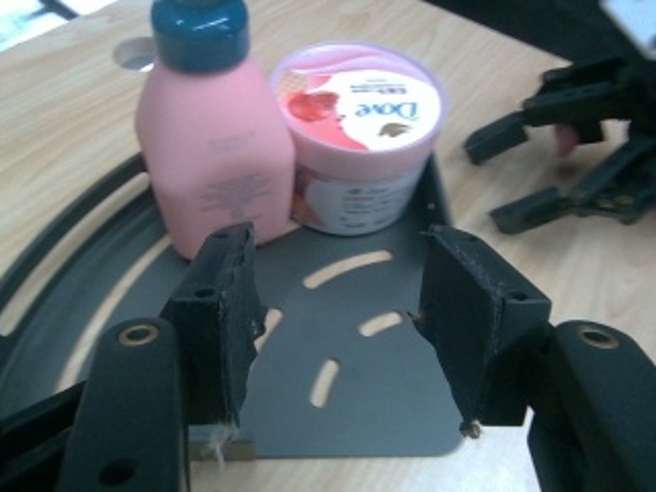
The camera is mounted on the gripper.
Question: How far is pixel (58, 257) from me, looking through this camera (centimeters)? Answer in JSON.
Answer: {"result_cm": 24.1}

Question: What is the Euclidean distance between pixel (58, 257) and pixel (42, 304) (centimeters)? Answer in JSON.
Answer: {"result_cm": 3.2}

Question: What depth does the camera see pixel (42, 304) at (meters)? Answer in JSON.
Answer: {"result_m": 0.220}

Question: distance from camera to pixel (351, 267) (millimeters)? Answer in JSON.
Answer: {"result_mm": 262}

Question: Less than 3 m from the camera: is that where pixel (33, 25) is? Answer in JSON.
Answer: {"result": true}

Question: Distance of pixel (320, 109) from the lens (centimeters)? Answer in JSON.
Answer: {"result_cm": 23.0}

